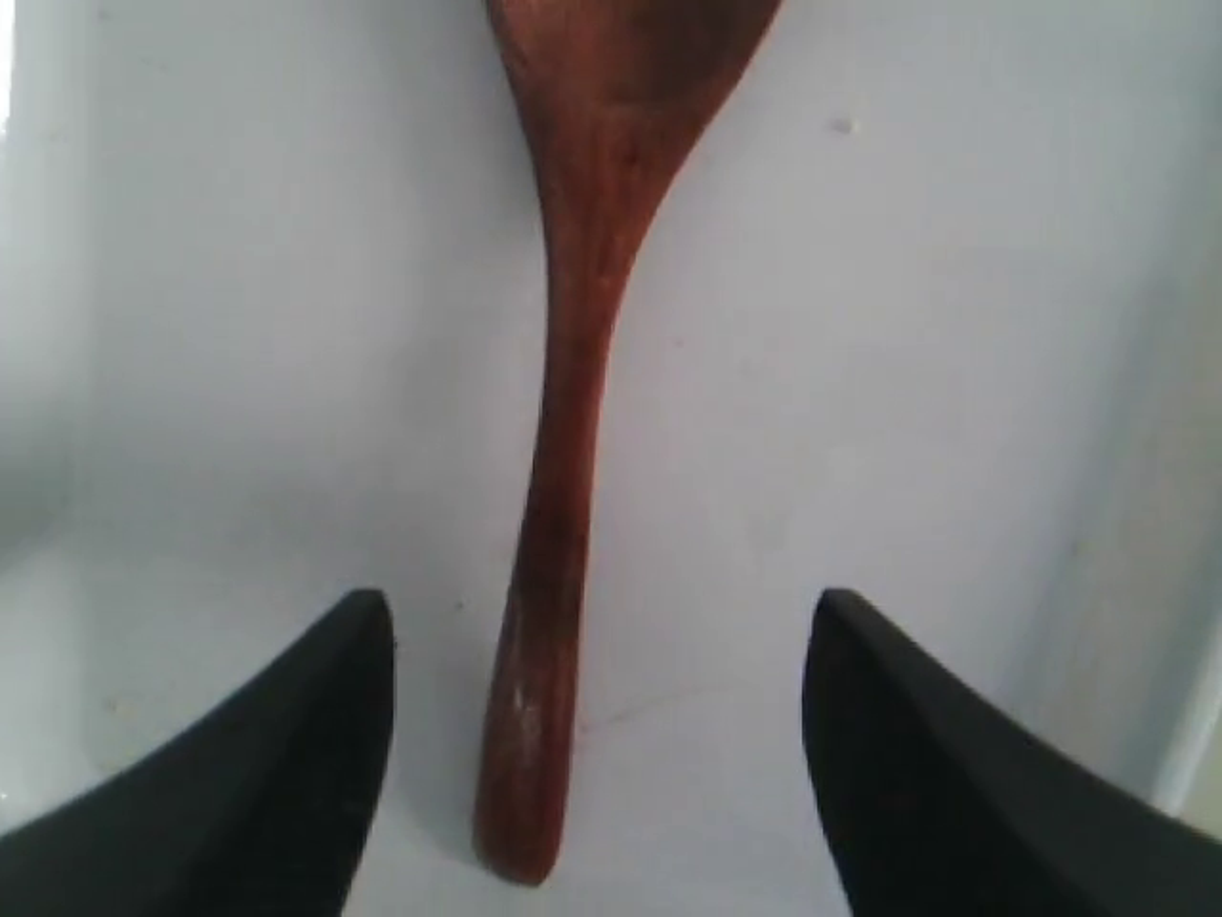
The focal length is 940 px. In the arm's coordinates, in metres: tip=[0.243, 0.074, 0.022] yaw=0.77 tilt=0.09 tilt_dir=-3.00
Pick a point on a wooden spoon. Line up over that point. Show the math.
Wooden spoon: pixel (573, 440)
Spot straight below the gripper: (615, 557)
Offset right in the image: about -0.006 m
Offset up in the image: about 0.023 m
Image right, in the arm's axes = (cos(yaw), sin(yaw)) = (cos(0.77), sin(0.77)) = (0.718, 0.696)
Image up, in the arm's axes = (-sin(yaw), cos(yaw)) = (-0.696, 0.718)
Move = offset right * image right + offset up * image up = -0.006 * (0.718, 0.696) + 0.023 * (-0.696, 0.718) = (-0.020, 0.012) m
New position = tip + move = (0.243, 0.074) + (-0.020, 0.012) = (0.223, 0.086) m
Length of the move = sqrt((-0.020)^2 + 0.012^2) = 0.023 m
Lined up before the move (within 0.02 m)? 0.023 >= 0.02, so no
